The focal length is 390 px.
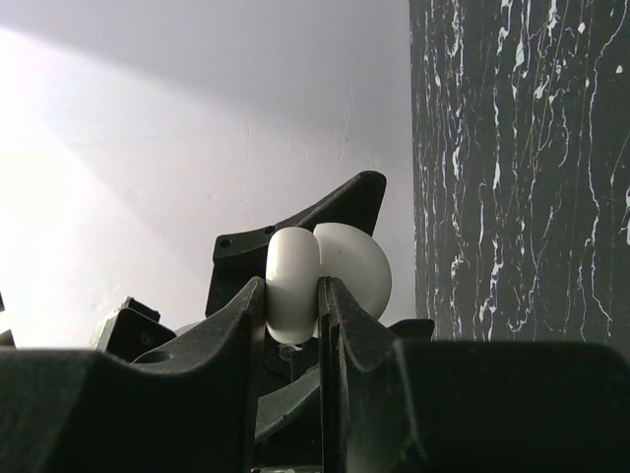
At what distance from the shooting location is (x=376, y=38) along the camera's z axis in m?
0.726

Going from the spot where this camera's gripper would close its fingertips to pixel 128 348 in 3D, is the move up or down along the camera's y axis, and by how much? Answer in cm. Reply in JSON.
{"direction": "down", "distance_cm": 4.1}

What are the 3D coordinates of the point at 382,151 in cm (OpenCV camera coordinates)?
(13.3, -17.7, 77.2)

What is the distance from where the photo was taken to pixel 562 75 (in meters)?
0.266

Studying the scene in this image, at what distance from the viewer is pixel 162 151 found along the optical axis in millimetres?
786

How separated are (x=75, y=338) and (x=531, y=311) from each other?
3.098 ft

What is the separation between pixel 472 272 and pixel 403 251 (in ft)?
1.147

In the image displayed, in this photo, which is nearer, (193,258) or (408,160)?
(408,160)

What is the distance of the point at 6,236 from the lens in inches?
32.96

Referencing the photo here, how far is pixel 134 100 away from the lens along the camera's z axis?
2.510ft

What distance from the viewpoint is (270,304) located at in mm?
137

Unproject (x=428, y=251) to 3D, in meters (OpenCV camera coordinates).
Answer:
(0.197, 0.020, 0.674)

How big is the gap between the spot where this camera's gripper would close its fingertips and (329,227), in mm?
27

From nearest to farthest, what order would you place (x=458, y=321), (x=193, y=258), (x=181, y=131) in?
(x=458, y=321) → (x=181, y=131) → (x=193, y=258)

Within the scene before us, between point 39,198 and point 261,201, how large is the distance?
0.475 meters

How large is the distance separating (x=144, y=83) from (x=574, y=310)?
79.8cm

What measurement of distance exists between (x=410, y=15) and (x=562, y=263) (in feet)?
1.920

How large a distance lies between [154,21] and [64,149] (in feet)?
1.040

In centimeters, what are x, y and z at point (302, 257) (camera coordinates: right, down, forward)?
(-0.5, 0.6, 13.9)

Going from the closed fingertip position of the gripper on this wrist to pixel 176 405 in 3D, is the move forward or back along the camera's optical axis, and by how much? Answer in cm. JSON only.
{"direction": "back", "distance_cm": 9.9}

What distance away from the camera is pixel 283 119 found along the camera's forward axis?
2.510 feet

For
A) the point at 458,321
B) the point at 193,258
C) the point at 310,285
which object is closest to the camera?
the point at 310,285

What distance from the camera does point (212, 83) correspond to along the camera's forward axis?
75.4cm

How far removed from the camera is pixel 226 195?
802 mm

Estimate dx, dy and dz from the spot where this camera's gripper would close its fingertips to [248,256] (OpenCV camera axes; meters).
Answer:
(-0.034, -0.006, 0.096)

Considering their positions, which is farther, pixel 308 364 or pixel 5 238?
pixel 5 238

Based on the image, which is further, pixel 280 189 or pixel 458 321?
pixel 280 189
